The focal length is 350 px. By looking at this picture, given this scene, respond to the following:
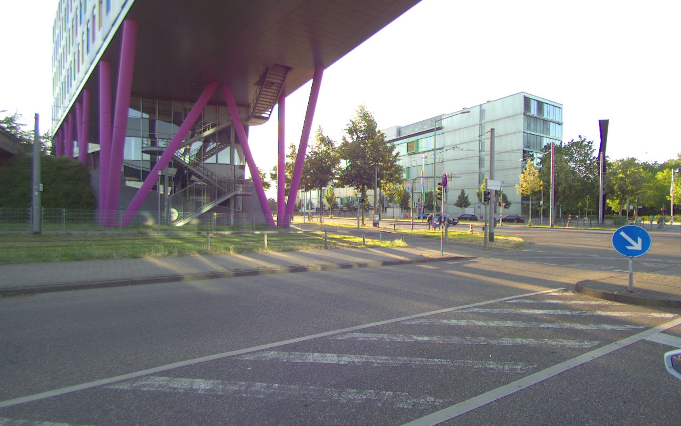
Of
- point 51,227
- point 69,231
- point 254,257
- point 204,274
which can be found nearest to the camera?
point 204,274

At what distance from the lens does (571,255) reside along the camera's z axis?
13966 millimetres

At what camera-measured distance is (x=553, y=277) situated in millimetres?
8733

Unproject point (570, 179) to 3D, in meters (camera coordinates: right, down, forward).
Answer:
(38.83, -5.99, 59.61)

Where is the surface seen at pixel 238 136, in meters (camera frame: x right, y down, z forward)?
(-9.22, -6.74, 30.83)

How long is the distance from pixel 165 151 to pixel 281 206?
10.7 meters

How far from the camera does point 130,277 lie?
7.92 m

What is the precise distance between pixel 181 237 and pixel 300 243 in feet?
23.6

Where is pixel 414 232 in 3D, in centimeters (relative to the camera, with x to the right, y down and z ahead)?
(513, 118, 2506)

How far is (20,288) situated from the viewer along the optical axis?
6854 mm

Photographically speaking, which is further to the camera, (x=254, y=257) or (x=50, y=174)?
(x=50, y=174)

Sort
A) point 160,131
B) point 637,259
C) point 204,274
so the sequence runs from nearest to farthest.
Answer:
point 204,274
point 637,259
point 160,131

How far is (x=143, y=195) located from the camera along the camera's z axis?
32.7 metres

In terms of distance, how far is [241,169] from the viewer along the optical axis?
35.8 metres

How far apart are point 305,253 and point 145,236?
1193cm

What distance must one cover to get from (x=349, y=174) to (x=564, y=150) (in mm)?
51116

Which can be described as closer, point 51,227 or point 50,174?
point 51,227

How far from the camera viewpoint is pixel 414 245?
55.5 ft

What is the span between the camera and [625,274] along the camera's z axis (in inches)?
327

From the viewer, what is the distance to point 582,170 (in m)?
67.3

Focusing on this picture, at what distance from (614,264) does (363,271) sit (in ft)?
27.2

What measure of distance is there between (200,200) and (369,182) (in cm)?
1725

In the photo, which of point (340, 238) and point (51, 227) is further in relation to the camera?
point (51, 227)
